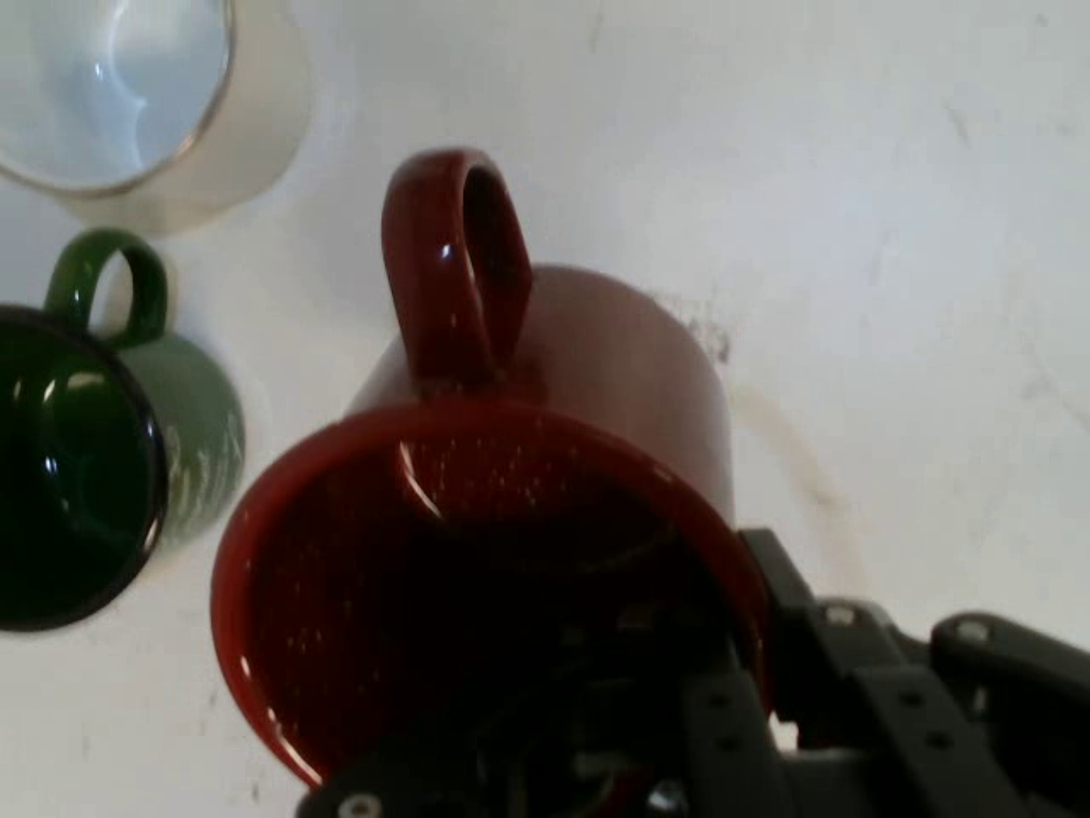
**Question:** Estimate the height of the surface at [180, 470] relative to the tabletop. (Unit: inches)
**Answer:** 2.5 in

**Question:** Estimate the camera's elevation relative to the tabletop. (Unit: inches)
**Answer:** 13.7 in

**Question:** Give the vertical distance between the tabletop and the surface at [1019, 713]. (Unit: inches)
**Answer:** 8.4 in

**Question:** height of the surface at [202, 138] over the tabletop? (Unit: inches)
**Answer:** 2.9 in

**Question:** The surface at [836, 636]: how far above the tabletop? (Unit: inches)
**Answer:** 8.4 in

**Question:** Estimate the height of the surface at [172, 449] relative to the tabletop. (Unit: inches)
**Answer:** 2.7 in

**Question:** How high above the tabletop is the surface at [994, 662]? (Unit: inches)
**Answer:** 8.4 in

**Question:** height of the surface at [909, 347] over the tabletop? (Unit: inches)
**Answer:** 0.0 in

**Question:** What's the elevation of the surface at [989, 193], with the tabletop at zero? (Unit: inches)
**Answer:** 0.0 in

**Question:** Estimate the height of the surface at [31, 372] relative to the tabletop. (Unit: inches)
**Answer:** 1.1 in

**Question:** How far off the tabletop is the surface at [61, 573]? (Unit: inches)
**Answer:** 1.6 in

